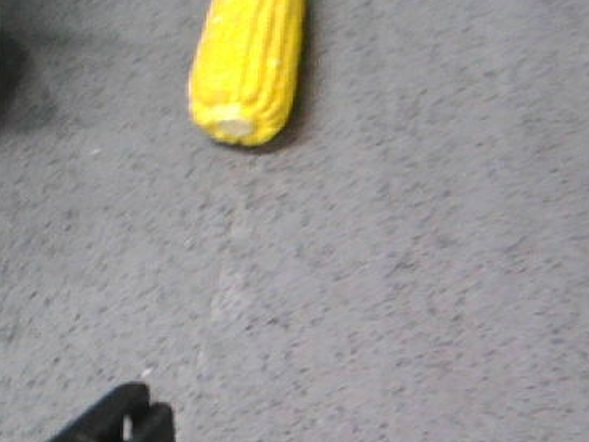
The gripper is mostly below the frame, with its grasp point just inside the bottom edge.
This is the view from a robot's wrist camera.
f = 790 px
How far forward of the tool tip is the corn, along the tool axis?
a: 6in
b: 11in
b
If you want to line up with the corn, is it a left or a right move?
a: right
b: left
b
